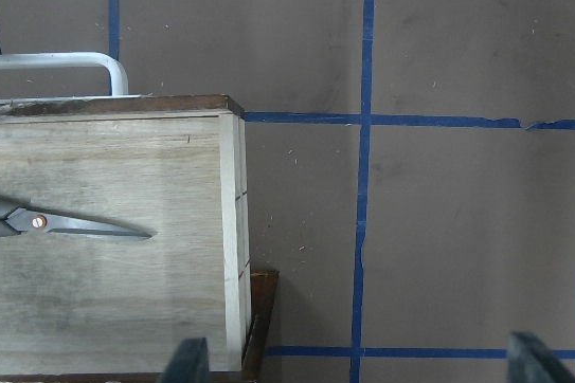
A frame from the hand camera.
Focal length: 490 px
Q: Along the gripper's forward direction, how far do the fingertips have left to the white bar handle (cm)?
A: 17.6 centimeters
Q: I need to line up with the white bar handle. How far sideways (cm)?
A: 18.1 centimeters to the left
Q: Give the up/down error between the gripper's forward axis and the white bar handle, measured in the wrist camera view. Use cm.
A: 11.3 centimeters up
